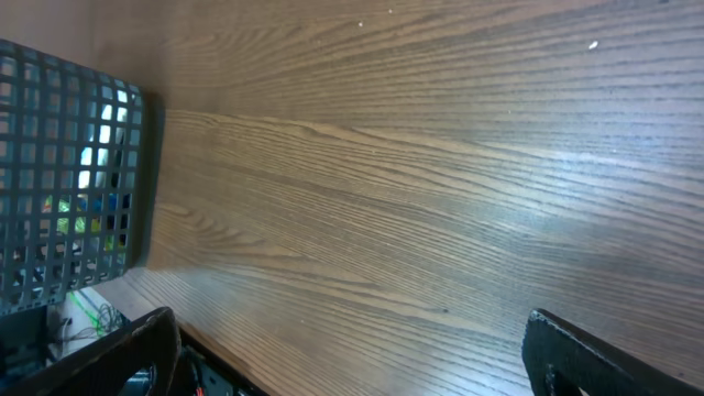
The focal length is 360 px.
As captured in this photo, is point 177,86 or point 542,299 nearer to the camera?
point 542,299

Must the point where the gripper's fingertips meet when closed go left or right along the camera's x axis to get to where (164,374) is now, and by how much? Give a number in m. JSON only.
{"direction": "left", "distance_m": 0.046}

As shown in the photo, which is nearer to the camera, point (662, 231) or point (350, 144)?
point (662, 231)

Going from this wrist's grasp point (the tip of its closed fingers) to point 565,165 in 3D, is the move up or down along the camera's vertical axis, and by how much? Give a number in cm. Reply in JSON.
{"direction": "up", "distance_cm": 6.0}

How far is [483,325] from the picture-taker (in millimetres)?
323

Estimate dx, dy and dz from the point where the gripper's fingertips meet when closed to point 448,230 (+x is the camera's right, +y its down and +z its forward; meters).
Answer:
(0.096, -0.002, 0.247)

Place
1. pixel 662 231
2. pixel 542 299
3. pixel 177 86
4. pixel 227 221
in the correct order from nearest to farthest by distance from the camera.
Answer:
pixel 662 231 < pixel 542 299 < pixel 227 221 < pixel 177 86

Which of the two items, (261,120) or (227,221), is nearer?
(261,120)

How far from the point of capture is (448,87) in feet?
1.124

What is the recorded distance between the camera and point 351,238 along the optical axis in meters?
0.407

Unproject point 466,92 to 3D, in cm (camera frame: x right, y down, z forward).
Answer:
(11.1, -9.7, 33.3)

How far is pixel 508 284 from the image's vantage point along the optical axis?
311 millimetres

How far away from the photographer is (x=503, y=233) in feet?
1.030

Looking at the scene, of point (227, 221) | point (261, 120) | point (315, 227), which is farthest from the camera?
point (227, 221)

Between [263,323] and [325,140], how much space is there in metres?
0.266

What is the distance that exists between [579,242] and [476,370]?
147mm

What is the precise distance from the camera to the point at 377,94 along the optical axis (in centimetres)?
38.8

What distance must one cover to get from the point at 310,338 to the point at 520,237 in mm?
276

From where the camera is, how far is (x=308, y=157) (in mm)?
444

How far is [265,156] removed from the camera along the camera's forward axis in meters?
0.488

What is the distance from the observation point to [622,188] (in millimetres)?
266

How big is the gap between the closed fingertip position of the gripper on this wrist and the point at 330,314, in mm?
347

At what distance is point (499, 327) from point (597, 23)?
10.26 inches

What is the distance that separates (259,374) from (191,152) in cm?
36.3

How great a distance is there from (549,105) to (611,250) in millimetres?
124

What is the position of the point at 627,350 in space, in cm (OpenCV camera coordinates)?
(20.8, 11.5, 26.4)

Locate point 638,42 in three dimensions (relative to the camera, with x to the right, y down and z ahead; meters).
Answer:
(0.214, -0.113, 0.260)
